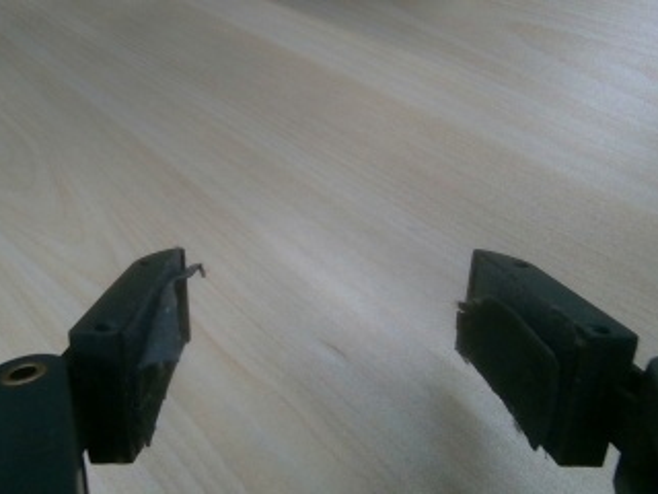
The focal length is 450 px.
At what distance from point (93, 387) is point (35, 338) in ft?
0.352

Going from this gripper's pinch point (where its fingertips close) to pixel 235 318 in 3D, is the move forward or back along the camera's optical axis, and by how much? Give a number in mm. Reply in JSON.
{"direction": "forward", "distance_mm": 33}

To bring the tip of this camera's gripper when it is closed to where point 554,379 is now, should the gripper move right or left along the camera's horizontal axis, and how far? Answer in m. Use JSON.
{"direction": "right", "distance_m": 0.038}

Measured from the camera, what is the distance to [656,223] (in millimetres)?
152

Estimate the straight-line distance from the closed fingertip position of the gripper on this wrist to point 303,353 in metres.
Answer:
0.037

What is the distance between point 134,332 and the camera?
0.218 ft

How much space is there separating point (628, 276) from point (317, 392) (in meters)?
0.100

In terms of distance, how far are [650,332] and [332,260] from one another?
0.094 meters

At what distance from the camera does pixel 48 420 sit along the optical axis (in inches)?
2.06

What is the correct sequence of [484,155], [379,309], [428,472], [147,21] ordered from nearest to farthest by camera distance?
1. [428,472]
2. [379,309]
3. [484,155]
4. [147,21]

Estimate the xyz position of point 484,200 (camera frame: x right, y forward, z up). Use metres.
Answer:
(0.053, 0.162, 0.016)

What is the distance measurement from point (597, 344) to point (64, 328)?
0.154m

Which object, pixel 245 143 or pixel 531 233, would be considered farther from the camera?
pixel 245 143

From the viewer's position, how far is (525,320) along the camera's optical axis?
8.2cm

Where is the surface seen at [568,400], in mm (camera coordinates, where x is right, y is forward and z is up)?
(37, 72, -24)

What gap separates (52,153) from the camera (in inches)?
7.59

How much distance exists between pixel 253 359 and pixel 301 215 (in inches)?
2.17

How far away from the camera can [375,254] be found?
0.154m

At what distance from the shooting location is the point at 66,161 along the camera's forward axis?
7.45 inches

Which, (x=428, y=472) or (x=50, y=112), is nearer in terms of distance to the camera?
(x=428, y=472)

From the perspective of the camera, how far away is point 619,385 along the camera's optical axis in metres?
0.071

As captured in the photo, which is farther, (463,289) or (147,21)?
(147,21)

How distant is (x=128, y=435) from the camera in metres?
0.066

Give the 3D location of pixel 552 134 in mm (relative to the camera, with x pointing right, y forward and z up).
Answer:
(82, 174, 42)

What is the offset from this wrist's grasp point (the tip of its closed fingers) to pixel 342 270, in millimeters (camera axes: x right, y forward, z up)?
(7, 39, -1)

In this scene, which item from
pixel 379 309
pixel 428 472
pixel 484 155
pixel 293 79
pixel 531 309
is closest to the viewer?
pixel 531 309

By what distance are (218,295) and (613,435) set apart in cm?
11.3
